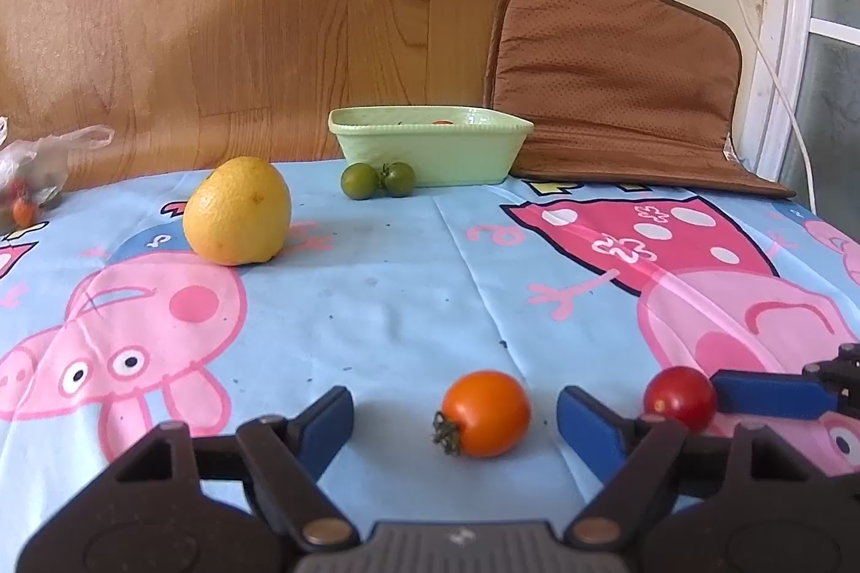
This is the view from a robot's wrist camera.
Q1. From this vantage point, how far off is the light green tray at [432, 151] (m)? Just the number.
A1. 0.345

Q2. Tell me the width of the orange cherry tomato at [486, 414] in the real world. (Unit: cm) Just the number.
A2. 3.0

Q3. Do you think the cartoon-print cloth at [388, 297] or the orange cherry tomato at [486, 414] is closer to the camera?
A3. orange cherry tomato

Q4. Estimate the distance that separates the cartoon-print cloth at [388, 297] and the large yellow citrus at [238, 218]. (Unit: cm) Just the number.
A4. 8.8

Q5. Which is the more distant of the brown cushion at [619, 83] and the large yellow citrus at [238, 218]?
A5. brown cushion

